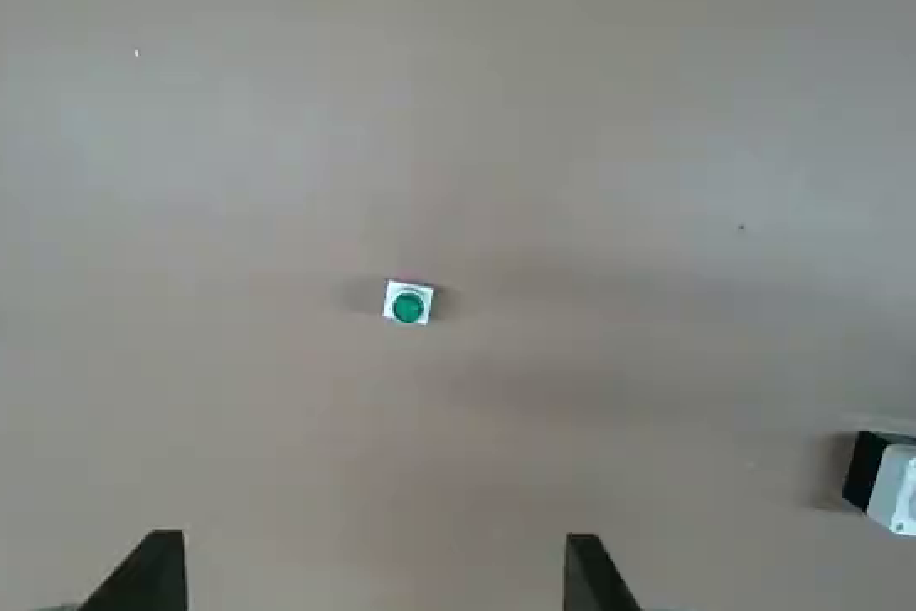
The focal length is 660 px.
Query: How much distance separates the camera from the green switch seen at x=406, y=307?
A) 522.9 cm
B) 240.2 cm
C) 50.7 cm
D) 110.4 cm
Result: C
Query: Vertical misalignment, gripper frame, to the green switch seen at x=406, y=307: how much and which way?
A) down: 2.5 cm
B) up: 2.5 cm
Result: B
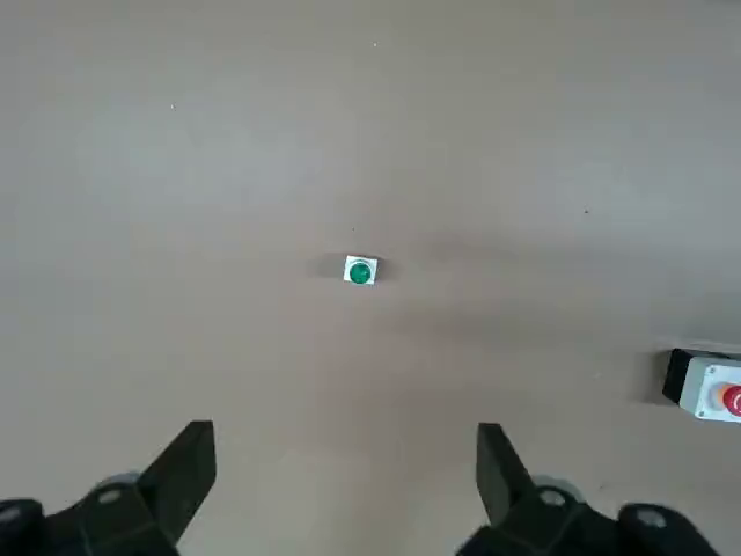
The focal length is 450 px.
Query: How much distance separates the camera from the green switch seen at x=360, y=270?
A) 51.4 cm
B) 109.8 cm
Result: A
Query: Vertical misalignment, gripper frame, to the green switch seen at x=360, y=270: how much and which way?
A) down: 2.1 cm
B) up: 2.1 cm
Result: B
